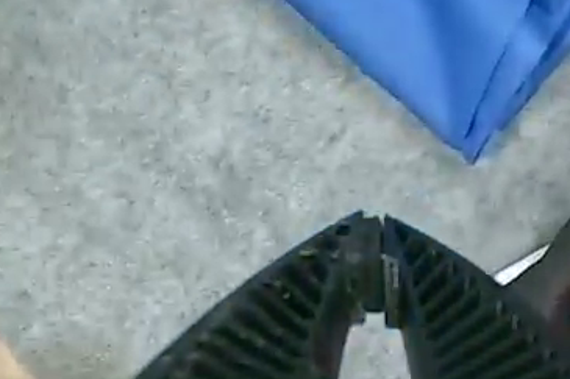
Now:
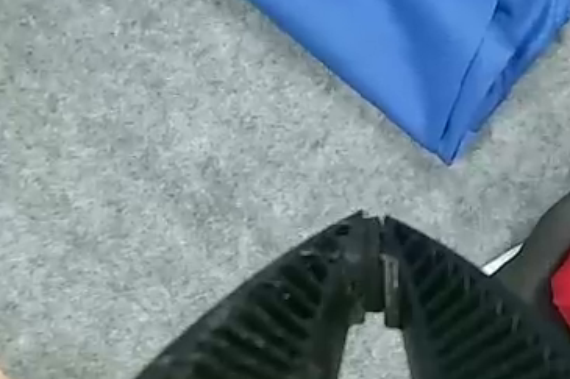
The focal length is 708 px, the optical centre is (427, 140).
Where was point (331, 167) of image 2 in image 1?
[349, 162]
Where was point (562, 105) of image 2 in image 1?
out of view
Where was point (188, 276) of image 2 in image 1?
[201, 270]
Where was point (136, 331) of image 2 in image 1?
[149, 323]
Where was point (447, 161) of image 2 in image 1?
[471, 159]
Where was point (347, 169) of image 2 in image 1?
[365, 164]
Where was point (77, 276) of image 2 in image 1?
[90, 268]
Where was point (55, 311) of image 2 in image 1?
[69, 301]
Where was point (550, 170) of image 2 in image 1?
out of view
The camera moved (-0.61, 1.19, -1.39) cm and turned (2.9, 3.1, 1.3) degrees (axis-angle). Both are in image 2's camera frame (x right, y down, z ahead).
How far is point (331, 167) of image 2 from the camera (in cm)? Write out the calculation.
In image 1: (349, 162)
Lens distortion: small
With the camera's turn undone = (349, 162) rotated by (-2.9, -3.1, -1.3) degrees = (311, 200)
Parallax in y = 200 − 167 = 33 px
Pixels from centre = 200 − 140 = 60 px
Depth = (focal length × move down − pixels from centre × move ahead) / parallax = (708 × 1.19 − 60 × (-1.39)) / 33 = (842.52 − (-83.4)) / 33 = 925.92 / 33 = 28.1 cm
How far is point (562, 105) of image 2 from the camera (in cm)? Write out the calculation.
In image 1: out of view, so can't triangulate
Depth by eye ≈ 29.6 cm
